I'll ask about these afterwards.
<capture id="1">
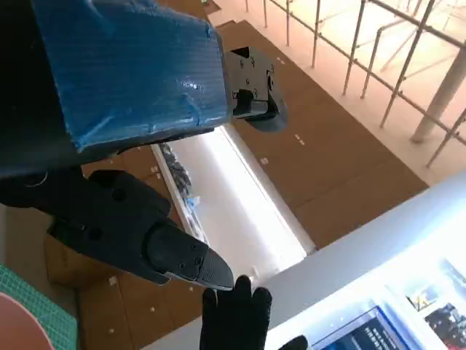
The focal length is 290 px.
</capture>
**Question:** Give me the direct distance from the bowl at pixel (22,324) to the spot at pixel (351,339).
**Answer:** 0.99 metres

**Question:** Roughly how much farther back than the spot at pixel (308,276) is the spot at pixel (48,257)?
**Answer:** 0.70 metres

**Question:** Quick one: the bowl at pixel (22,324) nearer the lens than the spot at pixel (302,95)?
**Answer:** yes

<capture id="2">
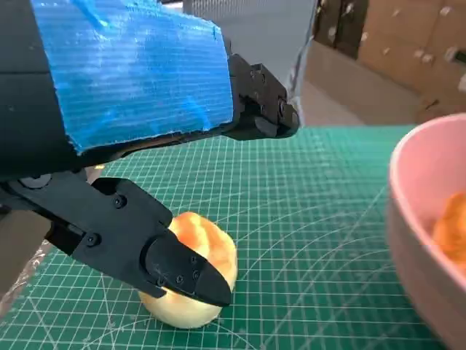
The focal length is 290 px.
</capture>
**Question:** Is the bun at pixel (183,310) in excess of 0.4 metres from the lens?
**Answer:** no

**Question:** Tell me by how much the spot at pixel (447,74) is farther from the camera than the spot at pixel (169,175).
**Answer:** 1.18 metres

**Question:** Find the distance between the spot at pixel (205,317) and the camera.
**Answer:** 0.17 metres

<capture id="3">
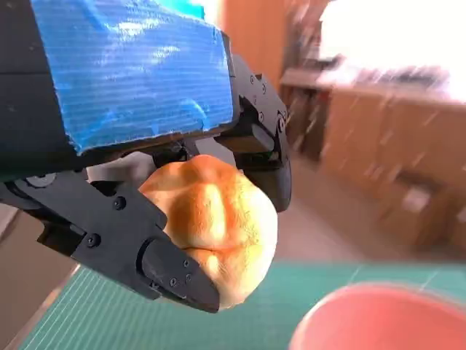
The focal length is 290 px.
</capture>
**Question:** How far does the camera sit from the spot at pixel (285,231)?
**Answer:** 1.80 metres

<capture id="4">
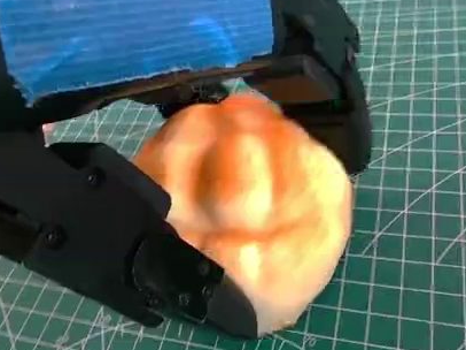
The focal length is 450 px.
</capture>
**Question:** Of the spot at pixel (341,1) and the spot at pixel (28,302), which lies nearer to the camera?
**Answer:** the spot at pixel (28,302)

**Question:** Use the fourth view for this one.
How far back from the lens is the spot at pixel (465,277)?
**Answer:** 0.14 metres

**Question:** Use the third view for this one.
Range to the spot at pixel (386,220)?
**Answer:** 1.76 metres

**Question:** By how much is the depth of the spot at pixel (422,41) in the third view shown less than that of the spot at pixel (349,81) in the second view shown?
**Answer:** 0.47 metres

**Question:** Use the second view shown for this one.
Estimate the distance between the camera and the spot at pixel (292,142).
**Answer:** 0.35 metres

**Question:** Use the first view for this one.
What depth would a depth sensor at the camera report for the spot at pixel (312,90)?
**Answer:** 2.23 metres

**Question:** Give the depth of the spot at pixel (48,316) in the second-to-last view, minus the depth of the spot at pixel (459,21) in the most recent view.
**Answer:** 0.13 metres

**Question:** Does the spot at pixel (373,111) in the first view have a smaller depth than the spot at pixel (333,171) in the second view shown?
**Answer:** no

